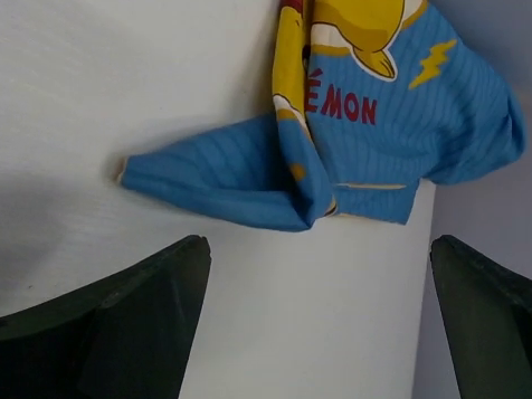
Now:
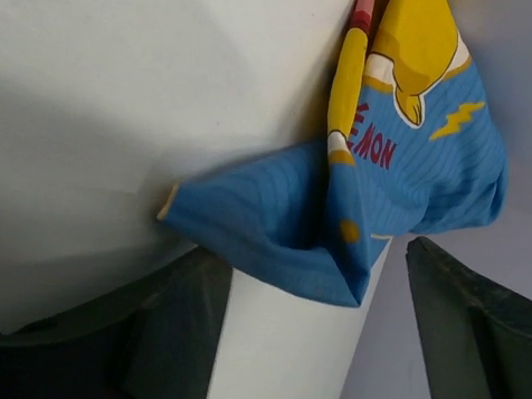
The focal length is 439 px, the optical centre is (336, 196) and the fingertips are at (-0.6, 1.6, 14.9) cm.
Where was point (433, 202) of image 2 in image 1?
[446, 149]
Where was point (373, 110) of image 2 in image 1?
[329, 72]
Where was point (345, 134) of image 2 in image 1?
[288, 96]
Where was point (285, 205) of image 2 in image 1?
[242, 165]
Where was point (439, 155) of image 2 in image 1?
[426, 101]
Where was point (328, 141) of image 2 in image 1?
[274, 106]
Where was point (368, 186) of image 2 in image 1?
[344, 140]
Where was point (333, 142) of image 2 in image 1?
[275, 105]
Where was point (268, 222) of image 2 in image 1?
[223, 178]
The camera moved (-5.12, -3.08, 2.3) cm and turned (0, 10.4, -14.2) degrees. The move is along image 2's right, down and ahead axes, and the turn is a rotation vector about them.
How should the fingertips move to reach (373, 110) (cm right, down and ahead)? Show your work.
In image 1: (329, 72)
Lens distortion: small
Corrected for the turn = (329, 72) rotated by (0, -10.4, 14.2) degrees = (280, 63)
Disparity in x = 280 - 373 = -93 px
Pixels from centre = 280 - 336 = -56 px
Depth = (focal length × move right - pixels from centre × move ahead) / disparity = (439 × (-5.12) - (-56) × 2.3) / (-93) = (-2247.68 - (-128.8)) / (-93) = -2118.88 / (-93) = 22.8 cm
Right of the camera = (x - centre x) × depth / focal length = (373 - 336) × 22.8 / 439 = 1.9 cm
Down from the camera = (y - centre y) × depth / focal length = (110 - 196) × 22.8 / 439 = -4.5 cm
From the fingertips = (right, down, depth) - fingertips = (1.9, -4.5, 22.8) - (-0.6, 1.6, 14.9) = (2.5, -6.1, 7.9) cm
Would closing now pinch that exact spot? no
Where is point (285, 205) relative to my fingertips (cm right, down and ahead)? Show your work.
In image 1: (242, 165)
Lens distortion: small
Corrected for the turn = (242, 165) rotated by (0, -10.4, 14.2) degrees = (167, 130)
Disparity in x = 167 - 285 = -118 px
Pixels from centre = 167 - 336 = -169 px
Depth = (focal length × move right - pixels from centre × move ahead) / disparity = (439 × (-5.12) - (-169) × 2.3) / (-118) = (-2247.68 - (-388.7)) / (-118) = -1858.98 / (-118) = 15.8 cm
Right of the camera = (x - centre x) × depth / focal length = (285 - 336) × 15.8 / 439 = -1.8 cm
Down from the camera = (y - centre y) × depth / focal length = (205 - 196) × 15.8 / 439 = 0.3 cm
From the fingertips = (right, down, depth) - fingertips = (-1.8, 0.3, 15.8) - (-0.6, 1.6, 14.9) = (-1.2, -1.3, 0.9) cm
Would closing now pinch that exact spot? no
